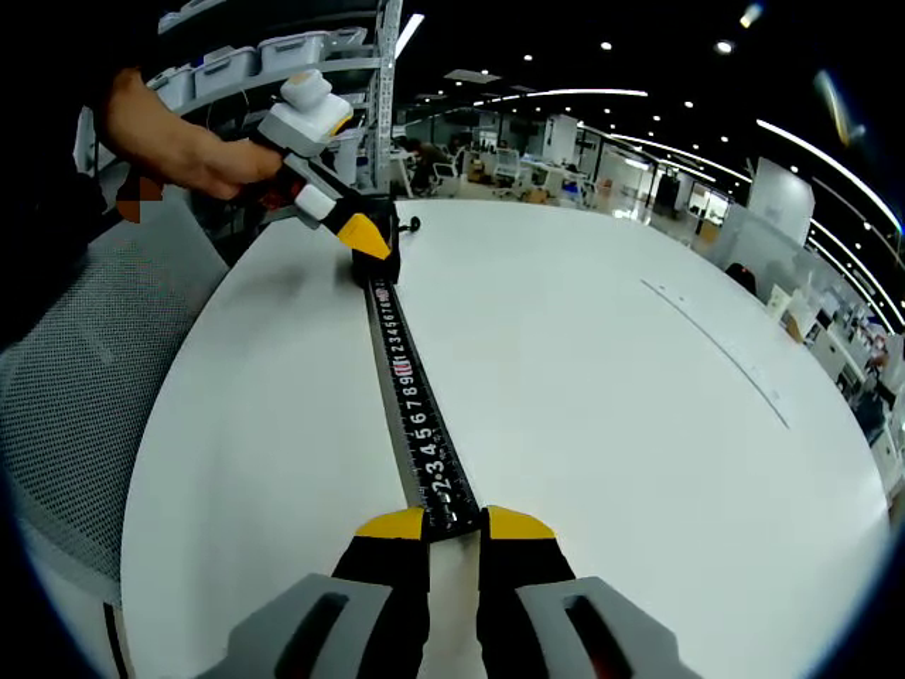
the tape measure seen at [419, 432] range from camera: 14 cm.
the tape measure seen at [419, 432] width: 3 cm.
